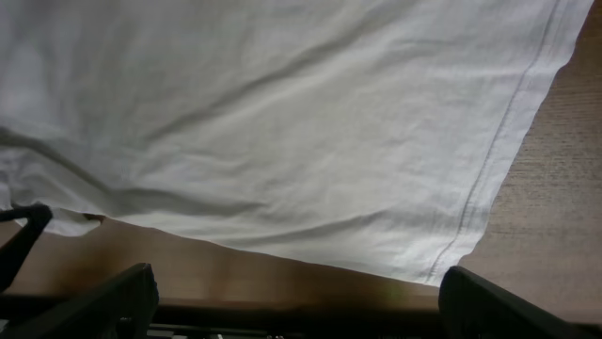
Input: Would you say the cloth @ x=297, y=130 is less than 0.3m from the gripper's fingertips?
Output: yes
